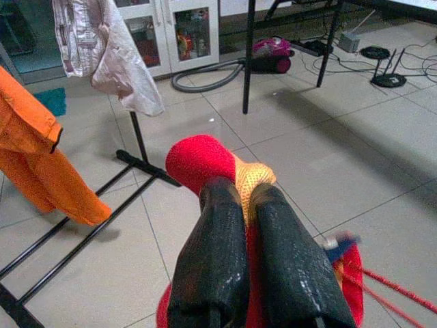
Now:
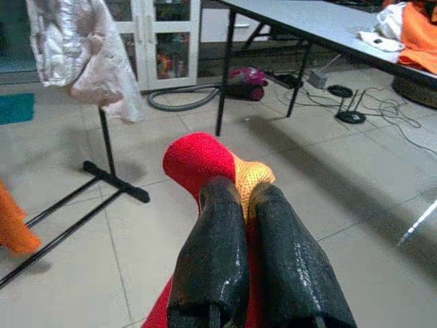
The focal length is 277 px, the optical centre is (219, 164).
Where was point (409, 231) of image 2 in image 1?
out of view
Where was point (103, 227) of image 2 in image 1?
[141, 212]
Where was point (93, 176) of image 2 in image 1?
[126, 164]
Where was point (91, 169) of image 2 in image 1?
[124, 158]
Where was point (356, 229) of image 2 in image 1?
[398, 201]
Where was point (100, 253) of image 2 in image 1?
[140, 237]
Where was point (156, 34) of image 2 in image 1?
[174, 13]
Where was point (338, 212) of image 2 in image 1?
[378, 184]
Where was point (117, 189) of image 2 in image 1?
[150, 175]
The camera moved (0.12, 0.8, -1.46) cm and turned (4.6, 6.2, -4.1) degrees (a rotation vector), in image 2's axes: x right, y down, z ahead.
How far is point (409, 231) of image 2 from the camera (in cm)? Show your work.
Match in image 1: out of view, so can't triangulate
Depth ≈ 110.1 cm
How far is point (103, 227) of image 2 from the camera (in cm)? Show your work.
Match in image 1: (141, 212)
Lens distortion: small
Without the rotation = (141, 212) rotated by (-4.6, -6.2, 4.1) degrees = (102, 230)
Shift in y = 230 − 227 = 3 px, too small to triangulate
Depth ≈ 98.0 cm
